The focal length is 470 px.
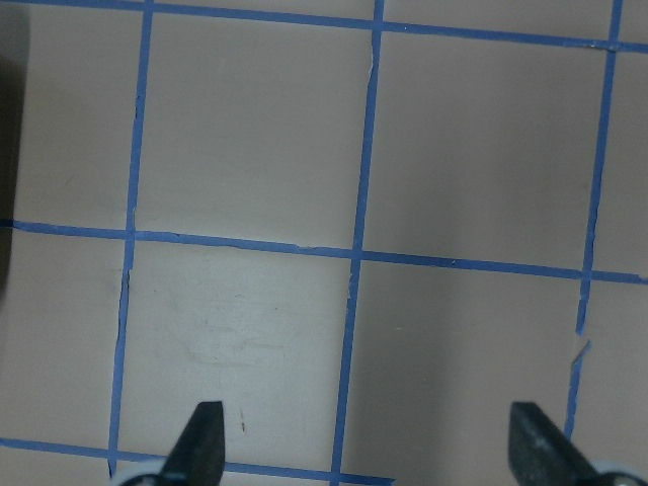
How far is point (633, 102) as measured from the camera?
0.484m

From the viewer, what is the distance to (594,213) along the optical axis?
0.488 meters

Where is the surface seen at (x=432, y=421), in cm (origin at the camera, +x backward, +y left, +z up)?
(-49.8, -11.3, -18.8)

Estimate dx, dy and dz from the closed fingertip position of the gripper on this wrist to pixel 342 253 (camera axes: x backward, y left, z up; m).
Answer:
(-0.335, -0.005, 0.048)

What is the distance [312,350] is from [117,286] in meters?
0.218

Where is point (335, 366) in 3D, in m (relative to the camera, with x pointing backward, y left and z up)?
(-0.498, -0.010, -0.129)

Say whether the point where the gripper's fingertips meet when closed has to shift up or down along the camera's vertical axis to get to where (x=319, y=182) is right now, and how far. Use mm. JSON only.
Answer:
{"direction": "up", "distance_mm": 123}

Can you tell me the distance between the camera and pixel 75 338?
19.75 inches

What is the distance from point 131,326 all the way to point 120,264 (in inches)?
2.63

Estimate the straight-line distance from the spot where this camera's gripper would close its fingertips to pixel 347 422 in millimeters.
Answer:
364

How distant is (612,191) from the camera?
487mm

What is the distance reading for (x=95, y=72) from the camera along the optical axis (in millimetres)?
493

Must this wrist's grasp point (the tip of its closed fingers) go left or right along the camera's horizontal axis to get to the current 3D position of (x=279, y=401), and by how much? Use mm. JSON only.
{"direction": "left", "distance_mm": 62}

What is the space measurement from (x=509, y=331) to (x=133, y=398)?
0.407 metres

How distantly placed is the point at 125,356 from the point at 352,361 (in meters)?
0.243

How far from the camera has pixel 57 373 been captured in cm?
50.3

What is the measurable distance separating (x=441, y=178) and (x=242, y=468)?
0.374 m

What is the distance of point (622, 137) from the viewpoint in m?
0.486

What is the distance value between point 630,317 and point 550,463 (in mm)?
457

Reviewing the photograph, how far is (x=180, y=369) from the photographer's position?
19.72 inches

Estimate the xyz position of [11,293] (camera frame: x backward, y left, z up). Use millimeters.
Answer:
(-501, 337, -52)

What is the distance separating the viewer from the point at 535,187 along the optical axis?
19.25 inches
